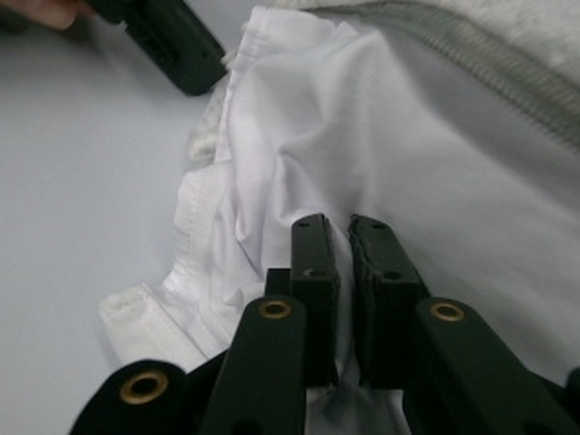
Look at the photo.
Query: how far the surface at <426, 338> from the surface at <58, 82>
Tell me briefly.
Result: Around 212 mm, point to point.
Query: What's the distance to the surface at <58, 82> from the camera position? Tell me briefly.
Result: Roughly 198 mm from the viewpoint.
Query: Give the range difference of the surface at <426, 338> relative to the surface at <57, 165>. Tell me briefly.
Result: Looks like -106 mm.
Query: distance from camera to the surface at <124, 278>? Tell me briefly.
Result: About 139 mm.
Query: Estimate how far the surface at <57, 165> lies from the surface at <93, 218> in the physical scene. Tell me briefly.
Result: Roughly 36 mm in a straight line.
